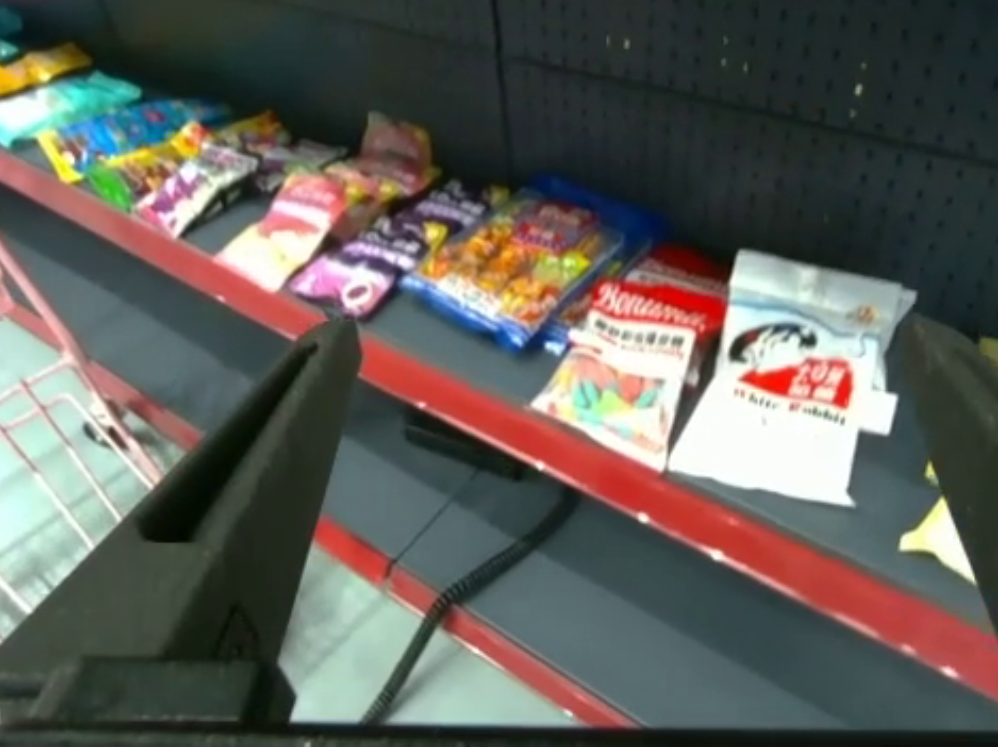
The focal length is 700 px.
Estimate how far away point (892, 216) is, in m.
0.635
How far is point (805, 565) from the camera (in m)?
0.511
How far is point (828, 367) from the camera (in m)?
0.567
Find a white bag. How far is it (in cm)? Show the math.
Position in the image: (796, 375)
Opposite edges: (719, 363), (897, 403)
Size in pixels = sqrt((897 - 719)^2 + (403 - 363)^2) = 182 px
Actual size ≈ 14.1 cm
Distance = focal length * actual size / size in pixels = 700 * 14.1 / 182 = 54.2 cm
